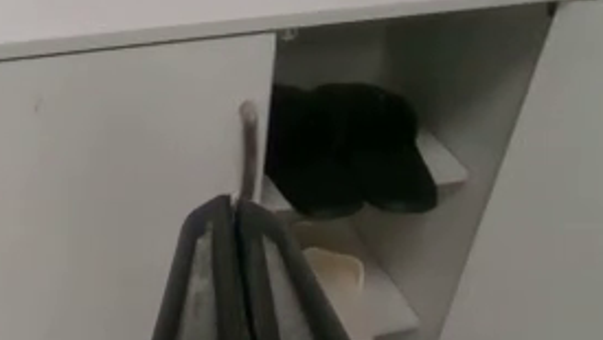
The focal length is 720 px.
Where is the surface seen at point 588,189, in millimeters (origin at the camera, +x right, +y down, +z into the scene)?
(244, 20, 678)

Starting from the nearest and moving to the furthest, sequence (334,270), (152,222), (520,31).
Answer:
1. (152,222)
2. (520,31)
3. (334,270)

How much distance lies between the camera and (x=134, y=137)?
0.505 meters

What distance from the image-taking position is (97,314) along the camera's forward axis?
1.911 ft

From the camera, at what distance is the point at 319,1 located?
52.2 centimetres

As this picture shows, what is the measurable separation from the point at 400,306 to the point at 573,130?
349 mm

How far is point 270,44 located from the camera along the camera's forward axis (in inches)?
20.19

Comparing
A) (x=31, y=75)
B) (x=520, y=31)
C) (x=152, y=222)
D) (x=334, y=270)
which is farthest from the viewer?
(x=334, y=270)

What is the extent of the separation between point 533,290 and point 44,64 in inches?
20.69

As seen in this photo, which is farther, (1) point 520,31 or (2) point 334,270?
(2) point 334,270

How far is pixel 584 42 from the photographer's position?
24.48 inches

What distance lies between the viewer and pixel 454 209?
2.654 ft

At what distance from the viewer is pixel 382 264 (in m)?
0.979

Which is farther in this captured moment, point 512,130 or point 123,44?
point 512,130

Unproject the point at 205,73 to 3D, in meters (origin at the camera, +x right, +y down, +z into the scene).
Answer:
(-0.067, -0.066, 0.502)

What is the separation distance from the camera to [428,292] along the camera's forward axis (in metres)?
0.875

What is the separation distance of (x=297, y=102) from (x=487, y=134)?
0.198 metres

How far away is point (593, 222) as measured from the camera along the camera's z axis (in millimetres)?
690

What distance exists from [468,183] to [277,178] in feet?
0.658

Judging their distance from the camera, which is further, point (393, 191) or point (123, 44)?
point (393, 191)

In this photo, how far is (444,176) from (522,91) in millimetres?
127

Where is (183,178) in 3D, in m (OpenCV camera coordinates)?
(-0.090, 0.007, 0.542)

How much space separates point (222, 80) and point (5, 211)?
0.180 meters
